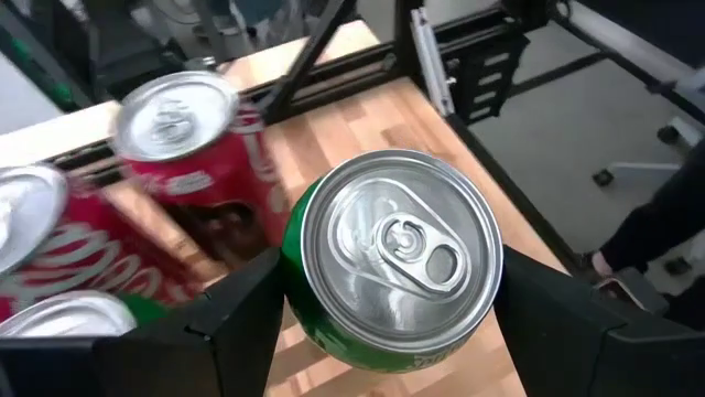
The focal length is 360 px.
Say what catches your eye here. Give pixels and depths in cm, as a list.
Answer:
- green can (388, 259): 9.2 cm

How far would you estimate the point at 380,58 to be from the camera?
1.776 ft

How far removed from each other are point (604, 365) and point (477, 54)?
0.605 meters

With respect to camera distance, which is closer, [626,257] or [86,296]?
[86,296]

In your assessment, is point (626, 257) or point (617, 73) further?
point (617, 73)

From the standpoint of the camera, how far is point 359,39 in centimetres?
59.3

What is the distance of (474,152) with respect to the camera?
49.8cm

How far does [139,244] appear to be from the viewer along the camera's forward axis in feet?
0.554

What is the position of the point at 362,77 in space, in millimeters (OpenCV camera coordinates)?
(12, -187, 538)

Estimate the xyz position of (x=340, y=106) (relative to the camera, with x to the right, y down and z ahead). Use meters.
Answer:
(-0.021, -0.144, 0.541)

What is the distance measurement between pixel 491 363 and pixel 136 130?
0.293m

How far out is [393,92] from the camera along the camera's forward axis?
550 millimetres

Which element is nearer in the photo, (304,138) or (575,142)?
(304,138)

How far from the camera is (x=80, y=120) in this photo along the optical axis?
1.887ft

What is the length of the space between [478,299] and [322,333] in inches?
1.68

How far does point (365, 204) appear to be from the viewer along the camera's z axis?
9.9 centimetres

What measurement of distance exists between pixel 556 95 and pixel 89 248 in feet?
6.206

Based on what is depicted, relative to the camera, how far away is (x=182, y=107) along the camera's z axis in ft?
0.485
